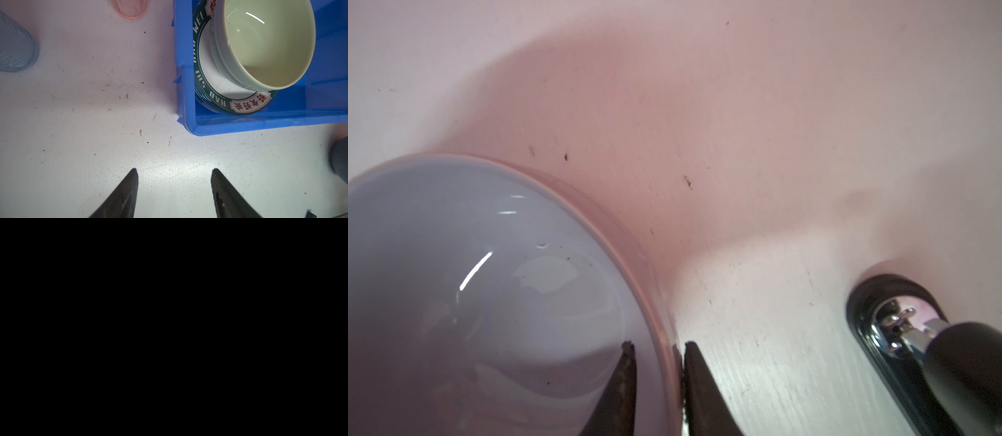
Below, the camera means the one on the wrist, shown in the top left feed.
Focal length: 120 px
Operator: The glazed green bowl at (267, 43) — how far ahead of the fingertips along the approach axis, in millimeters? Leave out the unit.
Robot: 168
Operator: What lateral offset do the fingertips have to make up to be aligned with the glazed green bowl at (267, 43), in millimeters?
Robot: right 161
